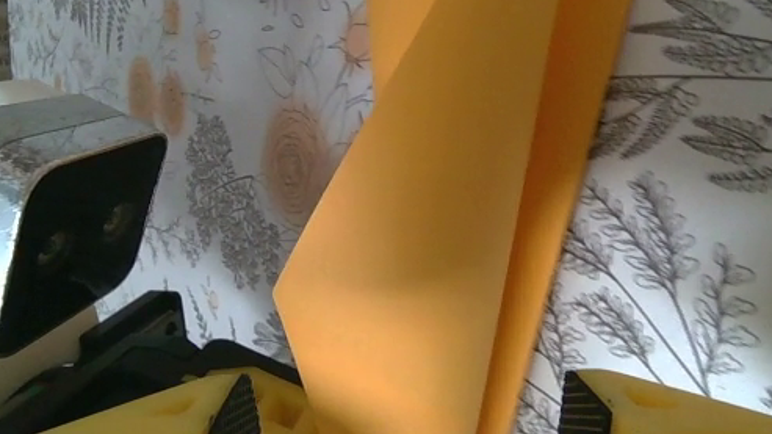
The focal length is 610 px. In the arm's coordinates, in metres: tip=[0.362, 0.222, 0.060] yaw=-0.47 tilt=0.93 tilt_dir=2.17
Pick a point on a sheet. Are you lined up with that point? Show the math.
Sheet: pixel (475, 198)
Where the gripper would land if lowered straight down: (584, 333)
Offset right in the picture ≈ -0.003 m
Offset up in the picture ≈ 0.030 m
Picture right, in the arm's axes = (cos(yaw), sin(yaw)) = (cos(-0.47), sin(-0.47)) = (0.892, -0.453)
Picture up, in the arm's axes = (-sin(yaw), cos(yaw)) = (0.453, 0.892)
Move = offset right × picture right + offset up × picture up = -0.003 × (0.892, -0.453) + 0.030 × (0.453, 0.892) = (0.011, 0.028) m
Target = tip + move = (0.362, 0.222) + (0.011, 0.028) = (0.373, 0.250) m
Length of the move = √(0.011² + 0.028²) = 0.030 m
Lined up (within 0.02 m)? 0.030 ≥ 0.02, so no
